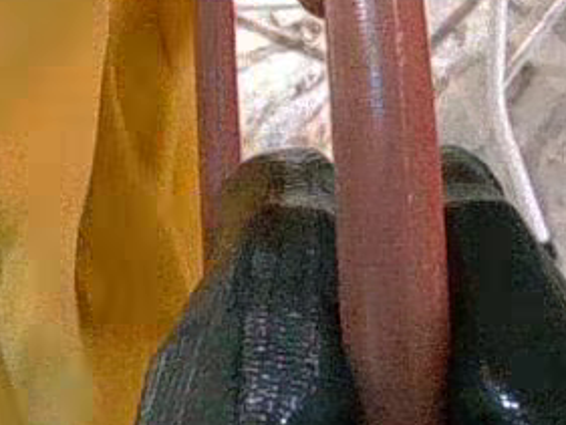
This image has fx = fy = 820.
The z-distance from the camera to point (228, 131) is 13.7 cm.
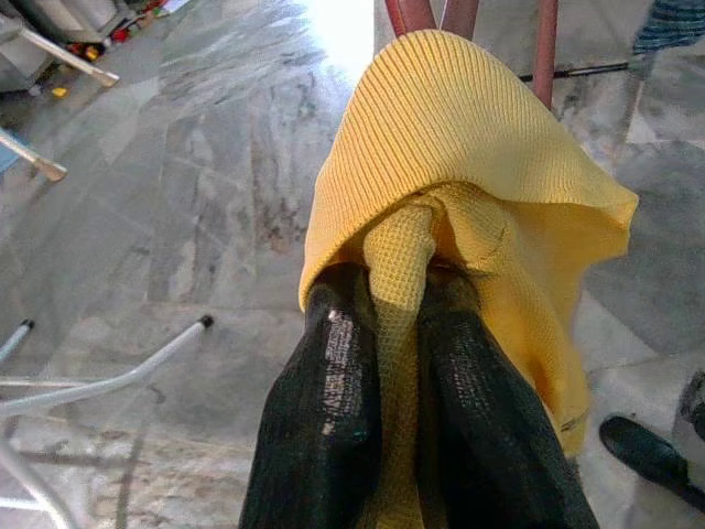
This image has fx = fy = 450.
The z-distance from the camera to the collar seen at (402, 259) is 7.7 cm.
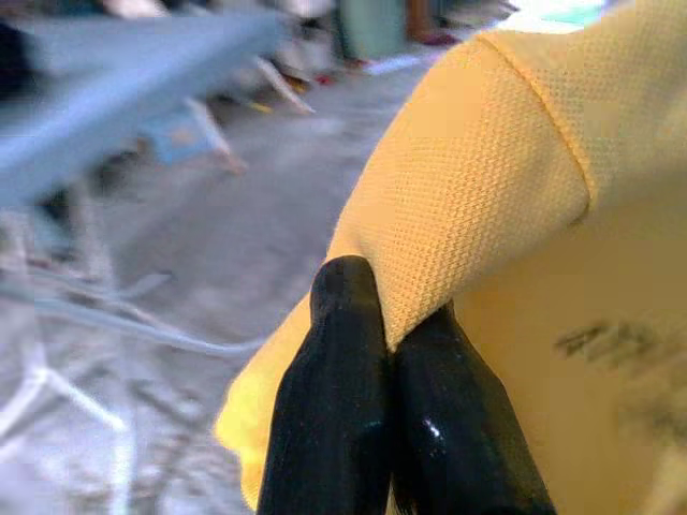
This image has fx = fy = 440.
The z-distance from the camera to the yellow shirt seen at (483, 204) is 6.8 cm.
